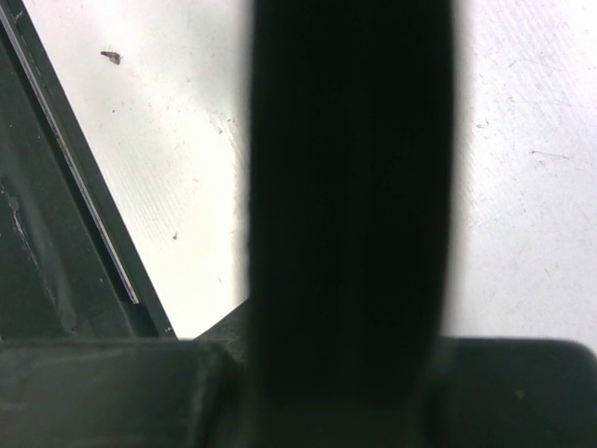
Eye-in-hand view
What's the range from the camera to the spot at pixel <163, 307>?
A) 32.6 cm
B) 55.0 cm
A
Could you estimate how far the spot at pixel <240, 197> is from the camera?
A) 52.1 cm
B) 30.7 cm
B
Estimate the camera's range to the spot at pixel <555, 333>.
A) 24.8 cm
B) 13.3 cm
A
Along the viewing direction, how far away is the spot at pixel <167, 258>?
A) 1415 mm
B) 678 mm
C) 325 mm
C
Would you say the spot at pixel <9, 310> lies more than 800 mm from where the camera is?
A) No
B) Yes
A
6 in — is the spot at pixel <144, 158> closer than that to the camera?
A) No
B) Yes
A
